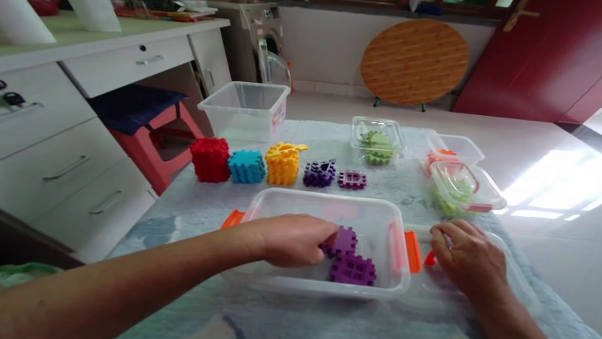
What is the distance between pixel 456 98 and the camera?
6.299 ft

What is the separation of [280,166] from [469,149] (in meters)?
0.40

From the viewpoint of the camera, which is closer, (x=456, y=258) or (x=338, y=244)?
(x=456, y=258)

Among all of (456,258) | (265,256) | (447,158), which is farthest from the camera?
(447,158)

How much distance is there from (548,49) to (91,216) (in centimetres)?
277.1

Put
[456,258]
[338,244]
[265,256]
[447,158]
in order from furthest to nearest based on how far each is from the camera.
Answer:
1. [447,158]
2. [338,244]
3. [456,258]
4. [265,256]

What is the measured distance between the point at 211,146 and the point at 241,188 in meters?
0.12

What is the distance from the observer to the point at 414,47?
1.53m

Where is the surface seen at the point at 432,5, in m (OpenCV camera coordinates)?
(0.942, -1.575, 1.470)

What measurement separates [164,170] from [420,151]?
95.4 cm

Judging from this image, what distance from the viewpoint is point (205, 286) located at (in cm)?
35.3

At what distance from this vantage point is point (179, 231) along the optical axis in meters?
0.42

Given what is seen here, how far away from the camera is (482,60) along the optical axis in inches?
61.92

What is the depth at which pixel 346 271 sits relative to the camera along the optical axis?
327mm

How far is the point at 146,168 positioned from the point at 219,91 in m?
0.56

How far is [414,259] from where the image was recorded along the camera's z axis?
0.957 feet

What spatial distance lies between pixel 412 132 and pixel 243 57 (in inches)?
43.95

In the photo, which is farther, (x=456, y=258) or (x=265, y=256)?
(x=456, y=258)

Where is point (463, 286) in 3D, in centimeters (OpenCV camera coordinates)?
(19.6, 18.6, 29.5)

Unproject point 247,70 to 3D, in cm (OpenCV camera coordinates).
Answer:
(-30.4, -75.2, 136.4)

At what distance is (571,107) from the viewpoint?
188.7 centimetres

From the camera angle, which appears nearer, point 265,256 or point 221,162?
point 265,256

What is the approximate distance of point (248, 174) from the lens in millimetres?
473
